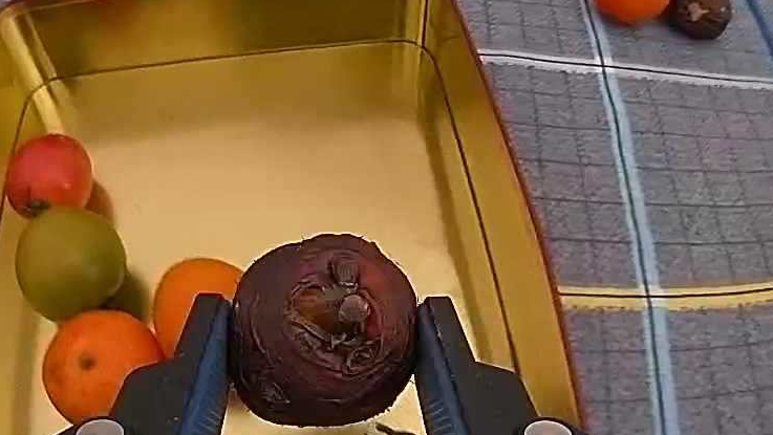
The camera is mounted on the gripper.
Of the two, the dark brown fruit at pixel [325, 312] and the red fruit at pixel [51, 170], the farther is the red fruit.
The dark brown fruit at pixel [325, 312] is roughly 3.0 cm across.
The depth at the green fruit at pixel [68, 256] is 17.8 cm.
